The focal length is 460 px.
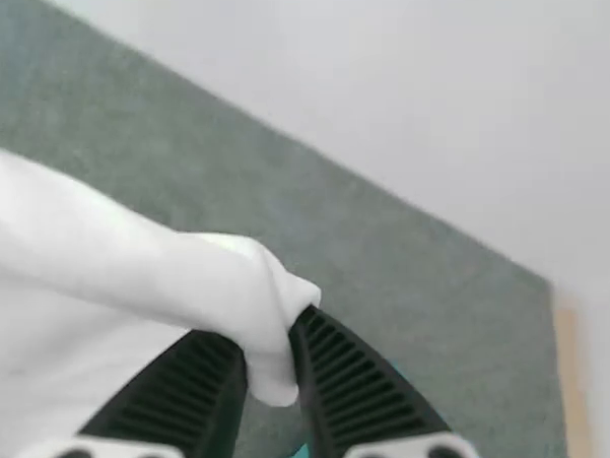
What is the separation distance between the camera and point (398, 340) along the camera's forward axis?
19.15 inches

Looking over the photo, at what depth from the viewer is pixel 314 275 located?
0.479m

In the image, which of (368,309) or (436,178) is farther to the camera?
(436,178)

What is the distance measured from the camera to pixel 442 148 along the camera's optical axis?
0.534m

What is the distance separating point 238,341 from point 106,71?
468 millimetres

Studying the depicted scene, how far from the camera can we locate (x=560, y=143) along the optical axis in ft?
1.614

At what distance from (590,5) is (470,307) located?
13.30 inches

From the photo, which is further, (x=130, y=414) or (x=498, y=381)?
(x=498, y=381)

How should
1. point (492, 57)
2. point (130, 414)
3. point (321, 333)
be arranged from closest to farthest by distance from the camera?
point (130, 414) → point (321, 333) → point (492, 57)

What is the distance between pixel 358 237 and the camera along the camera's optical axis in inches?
21.13

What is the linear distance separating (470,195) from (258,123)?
281 millimetres

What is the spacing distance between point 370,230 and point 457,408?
0.706 ft

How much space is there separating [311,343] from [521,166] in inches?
19.38

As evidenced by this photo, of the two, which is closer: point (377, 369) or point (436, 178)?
point (377, 369)

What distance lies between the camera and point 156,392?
9.1cm

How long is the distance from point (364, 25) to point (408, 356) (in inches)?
13.29

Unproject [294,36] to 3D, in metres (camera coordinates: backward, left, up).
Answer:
(-0.470, 0.010, 0.198)

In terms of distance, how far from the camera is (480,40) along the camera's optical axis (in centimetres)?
42.7

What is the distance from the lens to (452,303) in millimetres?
550

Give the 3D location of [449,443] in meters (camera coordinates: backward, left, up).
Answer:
(-0.077, -0.024, -0.036)

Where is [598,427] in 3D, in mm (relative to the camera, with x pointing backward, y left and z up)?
(-550, -356, -240)

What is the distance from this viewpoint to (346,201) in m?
0.557

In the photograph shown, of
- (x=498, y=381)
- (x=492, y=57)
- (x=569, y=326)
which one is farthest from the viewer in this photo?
(x=569, y=326)
